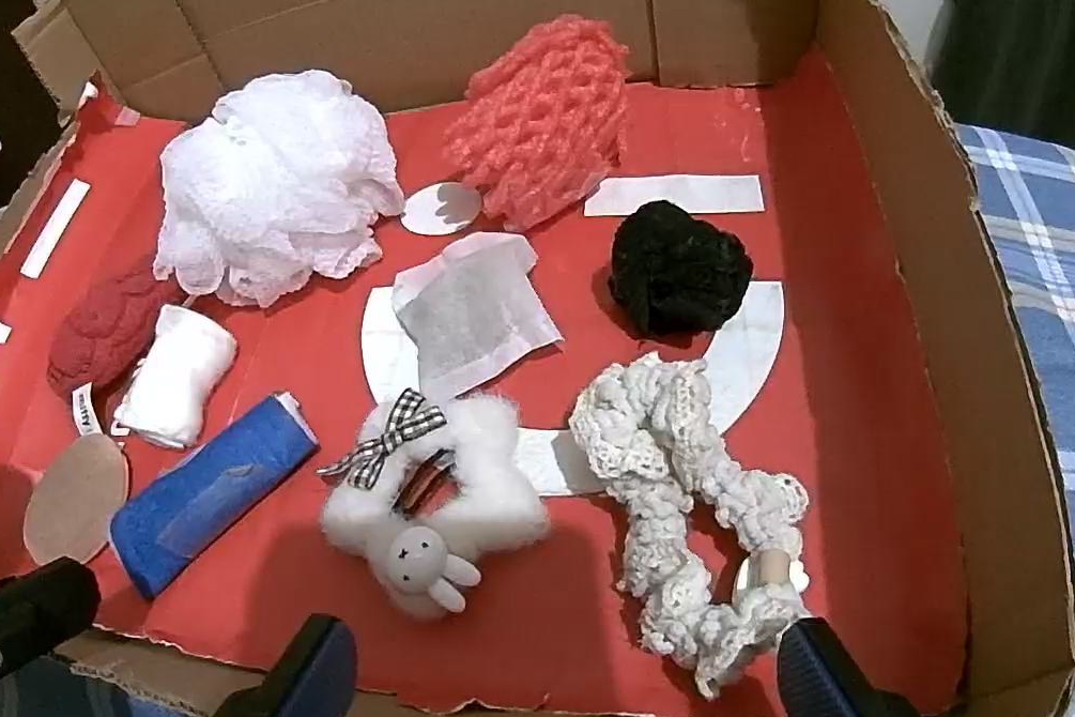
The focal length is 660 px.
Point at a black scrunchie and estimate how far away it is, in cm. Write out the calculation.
Pixel: (680, 274)
Edge pixels: (612, 248), (735, 313)
Span in the image = sqrt((735 - 612)**2 + (313 - 248)**2) = 139 px
Physical span ~ 4.0 cm
Depth = focal length * physical span / span in the image = 660 * 4.0 / 139 = 19.0 cm
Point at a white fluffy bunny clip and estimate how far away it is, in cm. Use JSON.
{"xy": [426, 494], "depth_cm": 17.4}
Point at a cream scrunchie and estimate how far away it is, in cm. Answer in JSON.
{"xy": [686, 506], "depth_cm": 15.6}
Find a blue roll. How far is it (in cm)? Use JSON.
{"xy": [212, 494], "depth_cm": 17.5}
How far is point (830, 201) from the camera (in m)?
0.20
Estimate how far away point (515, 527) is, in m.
0.16
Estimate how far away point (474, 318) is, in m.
0.19
